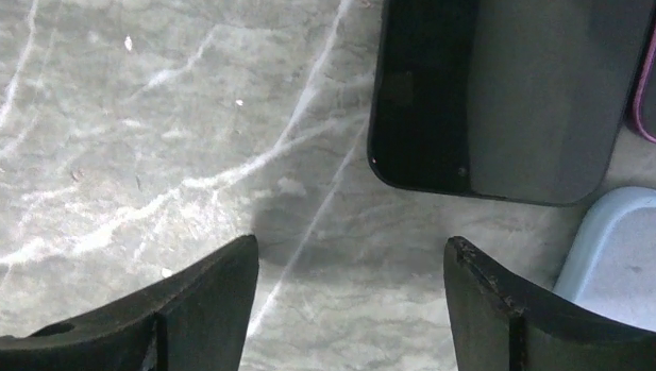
the surface at (x=95, y=139) range from camera: 15 cm.
estimated depth of the surface at (x=576, y=300): 14 cm.
estimated depth of the surface at (x=314, y=119): 14 cm.
the surface at (x=140, y=179) z distance from camera: 15 cm.
the surface at (x=74, y=333) depth estimate: 7 cm.
camera depth of the surface at (x=2, y=283): 17 cm.
viewer distance to the surface at (x=192, y=259): 16 cm.
